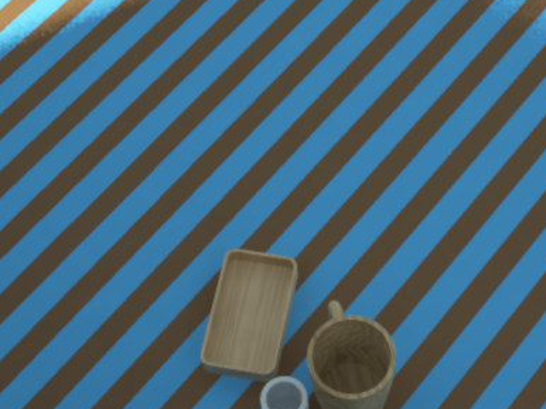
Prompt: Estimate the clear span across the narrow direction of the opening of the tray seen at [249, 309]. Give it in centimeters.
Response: 6.2 centimetres

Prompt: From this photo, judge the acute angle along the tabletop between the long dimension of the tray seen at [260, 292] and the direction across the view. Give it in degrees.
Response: 78°

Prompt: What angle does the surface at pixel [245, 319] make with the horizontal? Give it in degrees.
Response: 0°

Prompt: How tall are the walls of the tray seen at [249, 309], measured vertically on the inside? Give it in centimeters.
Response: 1.7 centimetres

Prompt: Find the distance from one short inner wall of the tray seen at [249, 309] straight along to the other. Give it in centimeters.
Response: 10.9 centimetres

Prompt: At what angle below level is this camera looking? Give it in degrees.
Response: 62°

